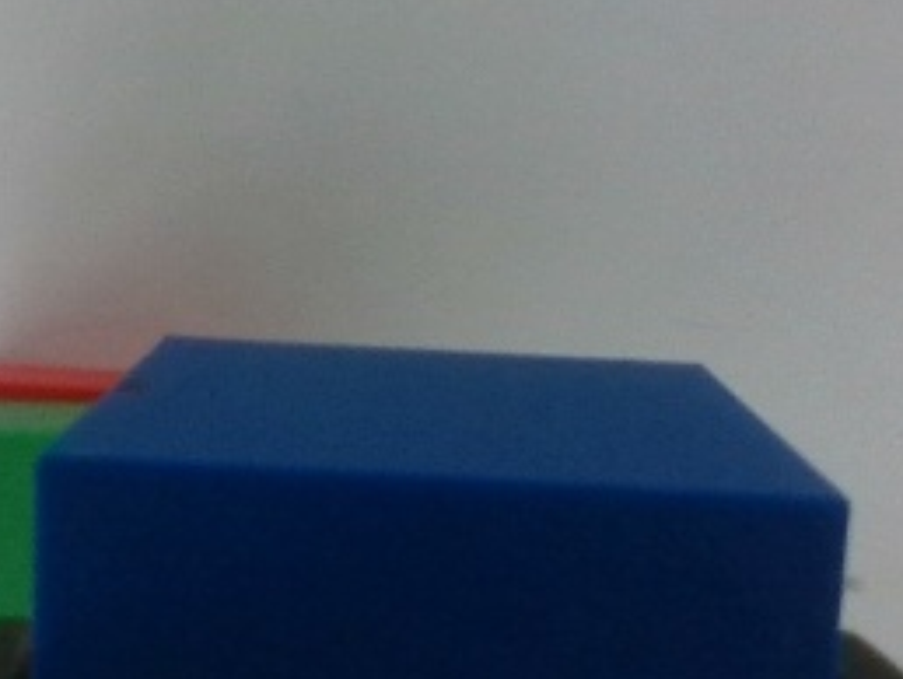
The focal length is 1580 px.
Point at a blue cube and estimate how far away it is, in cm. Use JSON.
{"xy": [442, 579], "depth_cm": 10.4}
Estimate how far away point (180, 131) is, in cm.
29.7
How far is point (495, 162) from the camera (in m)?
0.293
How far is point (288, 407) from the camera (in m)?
0.127
